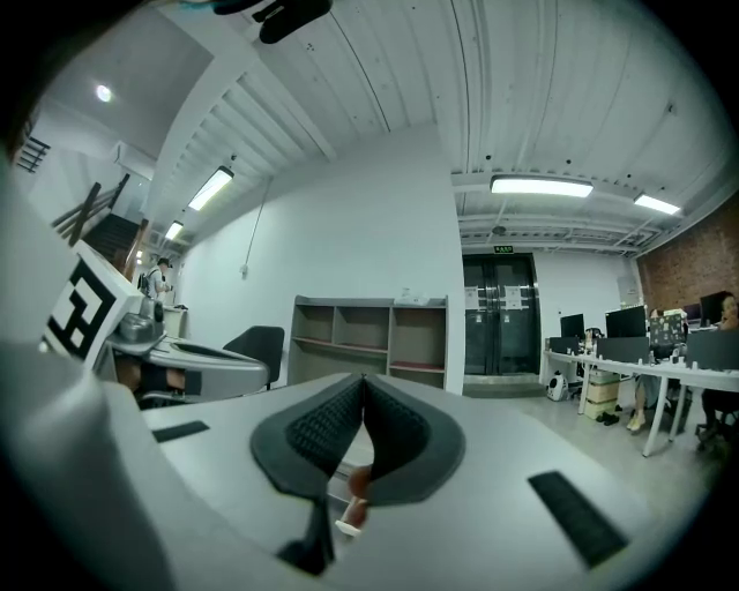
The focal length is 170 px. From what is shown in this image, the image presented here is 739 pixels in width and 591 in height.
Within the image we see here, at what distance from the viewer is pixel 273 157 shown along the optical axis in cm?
152.7

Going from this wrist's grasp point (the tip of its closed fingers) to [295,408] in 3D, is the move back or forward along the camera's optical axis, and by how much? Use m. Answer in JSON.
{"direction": "back", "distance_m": 0.048}

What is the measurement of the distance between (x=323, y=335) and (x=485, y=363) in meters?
3.07

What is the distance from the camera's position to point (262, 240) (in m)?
1.54

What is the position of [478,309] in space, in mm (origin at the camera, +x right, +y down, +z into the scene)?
(2038, 329, 2902)

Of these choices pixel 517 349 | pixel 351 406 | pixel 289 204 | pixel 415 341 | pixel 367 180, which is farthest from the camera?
pixel 517 349

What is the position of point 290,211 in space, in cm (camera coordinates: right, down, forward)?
(-72.7, -74.8, 145.0)

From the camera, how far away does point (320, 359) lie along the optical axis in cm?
103.5

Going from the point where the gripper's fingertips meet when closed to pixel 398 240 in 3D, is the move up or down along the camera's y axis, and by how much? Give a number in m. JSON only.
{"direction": "up", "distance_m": 0.353}

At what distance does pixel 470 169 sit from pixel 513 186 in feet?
1.86

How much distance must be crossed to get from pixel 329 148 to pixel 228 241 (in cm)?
177.6

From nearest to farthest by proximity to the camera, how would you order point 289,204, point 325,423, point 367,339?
1. point 325,423
2. point 367,339
3. point 289,204

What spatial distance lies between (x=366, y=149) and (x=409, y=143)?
381 mm

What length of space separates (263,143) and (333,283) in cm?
177.9

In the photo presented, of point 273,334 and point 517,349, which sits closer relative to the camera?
point 273,334

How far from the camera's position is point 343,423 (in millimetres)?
79

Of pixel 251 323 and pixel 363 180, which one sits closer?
pixel 363 180

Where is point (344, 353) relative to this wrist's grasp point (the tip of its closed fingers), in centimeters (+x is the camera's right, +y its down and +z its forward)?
(-13.4, 30.9, 87.3)

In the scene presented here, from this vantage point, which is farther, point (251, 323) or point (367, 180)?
point (251, 323)

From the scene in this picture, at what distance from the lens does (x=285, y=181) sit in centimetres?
163.6

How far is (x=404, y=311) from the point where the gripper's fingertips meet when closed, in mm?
815

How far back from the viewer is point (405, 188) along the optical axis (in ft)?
3.39

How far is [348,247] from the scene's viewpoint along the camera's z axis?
3.622ft

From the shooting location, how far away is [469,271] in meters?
3.09

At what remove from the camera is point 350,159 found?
4.286ft

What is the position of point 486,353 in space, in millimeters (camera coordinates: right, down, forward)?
(2134, 1116, 2694)

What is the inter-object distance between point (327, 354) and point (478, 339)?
291.8 cm
